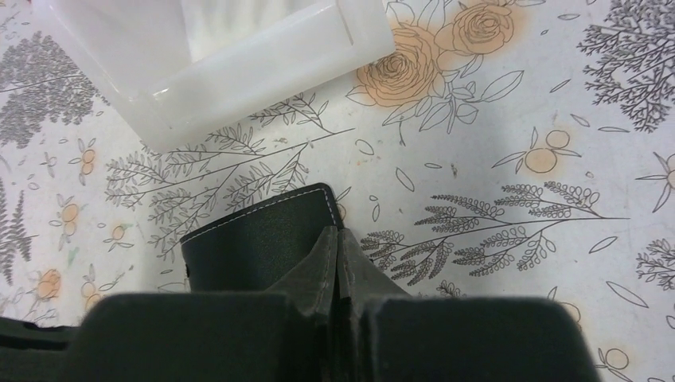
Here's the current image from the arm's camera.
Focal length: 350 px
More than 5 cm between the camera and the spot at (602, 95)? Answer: yes
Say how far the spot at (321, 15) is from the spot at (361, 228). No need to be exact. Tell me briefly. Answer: Just about 9 cm.
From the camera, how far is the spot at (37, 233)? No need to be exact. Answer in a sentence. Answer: I'd say 22 cm.
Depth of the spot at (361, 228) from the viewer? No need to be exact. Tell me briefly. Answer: About 16 cm.
